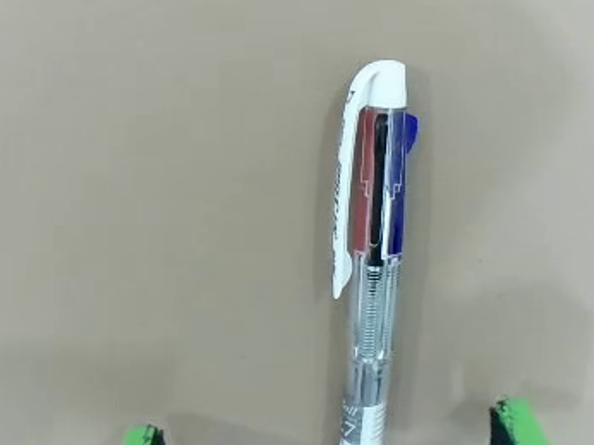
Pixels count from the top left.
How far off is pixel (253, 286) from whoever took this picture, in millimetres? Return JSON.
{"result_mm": 140}
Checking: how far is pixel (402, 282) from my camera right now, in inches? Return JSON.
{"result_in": 5.5}
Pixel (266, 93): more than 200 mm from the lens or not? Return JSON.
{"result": false}
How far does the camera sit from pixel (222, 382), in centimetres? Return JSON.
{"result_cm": 14.9}
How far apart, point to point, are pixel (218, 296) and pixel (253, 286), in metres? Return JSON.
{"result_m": 0.008}
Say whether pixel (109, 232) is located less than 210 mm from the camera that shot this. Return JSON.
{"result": true}
